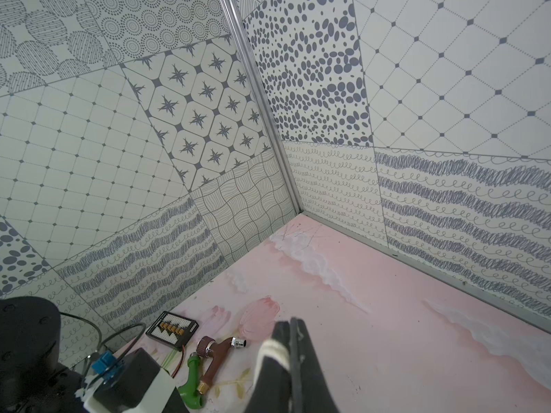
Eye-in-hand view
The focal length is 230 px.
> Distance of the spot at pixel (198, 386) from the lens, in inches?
Approximately 18.7 in.
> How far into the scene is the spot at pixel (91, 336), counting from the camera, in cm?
Approximately 67.4 cm.
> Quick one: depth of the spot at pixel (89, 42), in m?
Approximately 0.526 m.
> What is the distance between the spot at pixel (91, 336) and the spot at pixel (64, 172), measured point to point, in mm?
Approximately 425 mm.
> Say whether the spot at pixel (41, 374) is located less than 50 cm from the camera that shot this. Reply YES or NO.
YES.
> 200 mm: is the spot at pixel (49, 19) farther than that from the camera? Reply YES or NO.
YES.
